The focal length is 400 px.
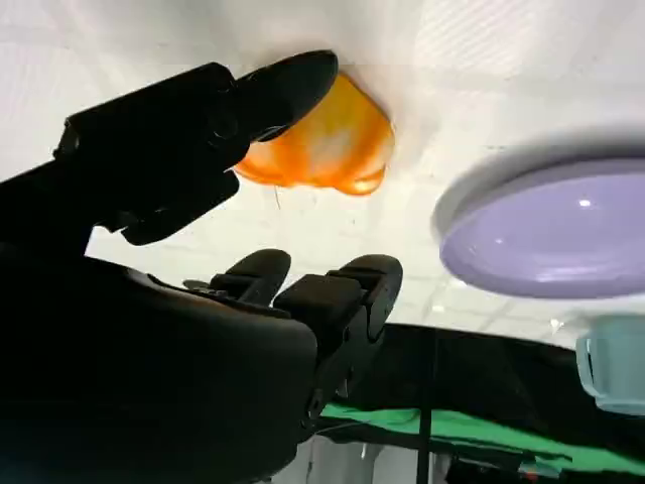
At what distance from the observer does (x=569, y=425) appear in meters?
0.858

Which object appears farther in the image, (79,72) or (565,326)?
(565,326)

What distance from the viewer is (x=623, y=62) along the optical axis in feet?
0.616

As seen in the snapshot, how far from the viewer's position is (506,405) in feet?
2.864

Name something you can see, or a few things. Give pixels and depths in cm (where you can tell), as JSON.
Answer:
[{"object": "plate", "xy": [544, 237], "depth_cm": 33.9}, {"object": "bread", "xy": [325, 150]}]

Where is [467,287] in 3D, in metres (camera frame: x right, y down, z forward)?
(0.163, 0.047, 0.445)

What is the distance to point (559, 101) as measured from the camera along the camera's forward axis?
21.3 centimetres

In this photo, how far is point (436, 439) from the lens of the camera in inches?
42.12

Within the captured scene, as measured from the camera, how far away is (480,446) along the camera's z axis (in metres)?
1.120

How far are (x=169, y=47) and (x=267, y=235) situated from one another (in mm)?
212

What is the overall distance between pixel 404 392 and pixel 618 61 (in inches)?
34.67

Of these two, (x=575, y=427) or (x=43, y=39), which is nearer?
(x=43, y=39)

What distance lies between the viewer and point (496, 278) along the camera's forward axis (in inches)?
15.31

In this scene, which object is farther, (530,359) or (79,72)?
(530,359)

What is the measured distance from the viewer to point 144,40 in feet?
0.703

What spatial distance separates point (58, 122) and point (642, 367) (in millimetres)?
590

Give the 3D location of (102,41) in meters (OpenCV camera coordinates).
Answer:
(-0.124, -0.115, 0.219)

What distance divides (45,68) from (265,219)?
0.195 metres
